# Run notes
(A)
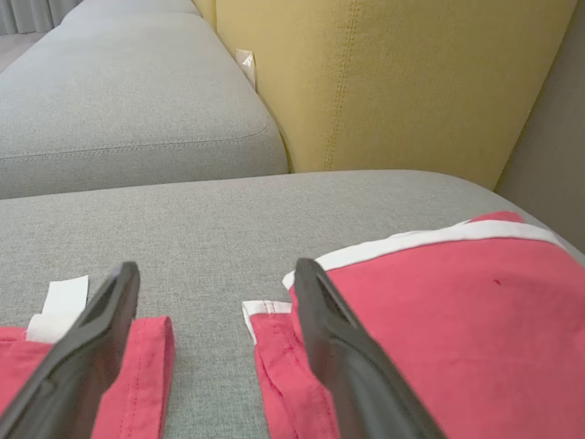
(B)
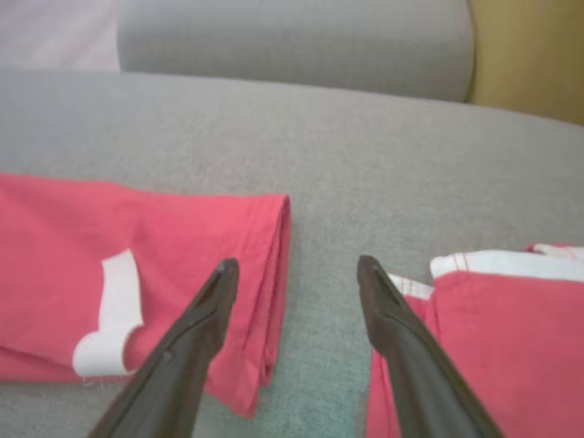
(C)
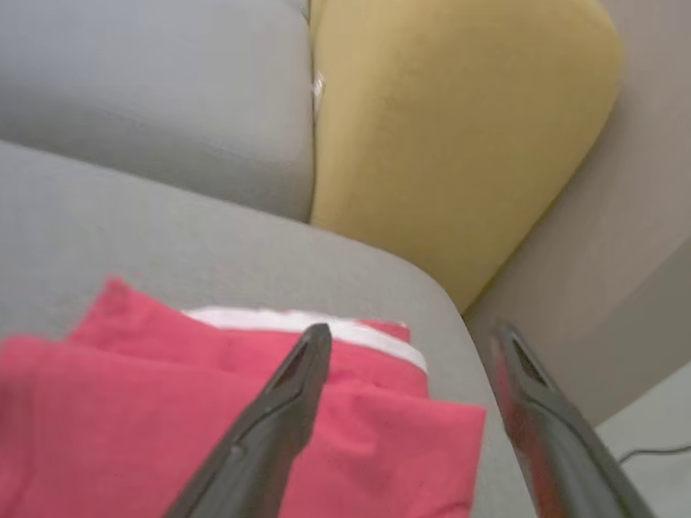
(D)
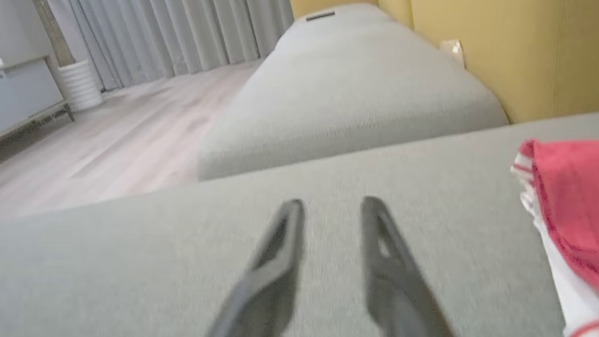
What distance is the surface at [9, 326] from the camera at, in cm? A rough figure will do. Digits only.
30
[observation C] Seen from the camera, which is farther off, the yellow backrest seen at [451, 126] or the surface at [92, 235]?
yellow backrest seen at [451, 126]
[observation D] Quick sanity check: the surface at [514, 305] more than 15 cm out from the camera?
yes
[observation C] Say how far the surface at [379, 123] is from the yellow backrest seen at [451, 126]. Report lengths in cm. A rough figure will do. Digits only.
9
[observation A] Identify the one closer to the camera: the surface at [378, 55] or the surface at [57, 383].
surface at [57, 383]
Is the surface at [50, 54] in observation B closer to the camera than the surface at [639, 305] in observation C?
no
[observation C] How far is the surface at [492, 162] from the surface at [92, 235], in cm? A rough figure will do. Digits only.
42
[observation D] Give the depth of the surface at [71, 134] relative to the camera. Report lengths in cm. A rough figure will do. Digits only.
273
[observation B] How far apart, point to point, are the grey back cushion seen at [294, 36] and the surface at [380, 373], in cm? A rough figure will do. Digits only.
44
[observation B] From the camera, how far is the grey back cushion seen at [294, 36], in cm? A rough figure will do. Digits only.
43
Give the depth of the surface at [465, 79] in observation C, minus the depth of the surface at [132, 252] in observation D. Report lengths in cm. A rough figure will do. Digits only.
8
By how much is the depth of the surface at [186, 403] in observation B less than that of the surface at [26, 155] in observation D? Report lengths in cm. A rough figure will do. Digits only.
240
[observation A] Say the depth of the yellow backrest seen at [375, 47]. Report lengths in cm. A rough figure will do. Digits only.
48
